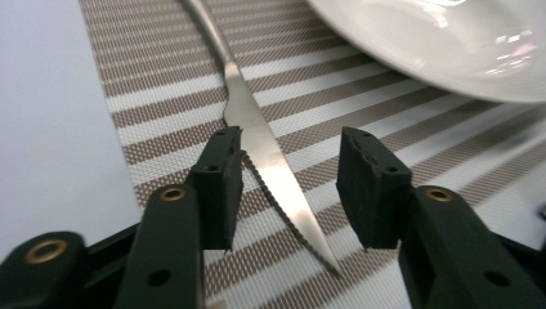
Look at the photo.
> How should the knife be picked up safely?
Grip it by the handle and keep the serrated blade pointed away from people.
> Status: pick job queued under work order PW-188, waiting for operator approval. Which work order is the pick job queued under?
The pick job is queued under work order PW-188.
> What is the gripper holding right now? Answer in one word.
Nothing
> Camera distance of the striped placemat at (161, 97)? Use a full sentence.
The striped placemat at (161, 97) has a depth from the camera of 15.5 centimetres.
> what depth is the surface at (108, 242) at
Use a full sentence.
From the look of it, the surface at (108, 242) is 6.8 centimetres from the camera.
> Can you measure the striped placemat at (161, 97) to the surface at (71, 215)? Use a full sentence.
From the striped placemat at (161, 97) to the surface at (71, 215) it is 7.3 centimetres.
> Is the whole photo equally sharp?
No, the right side, including part of the placemat, looks blurrier than the middle.
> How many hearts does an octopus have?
An octopus has three hearts.
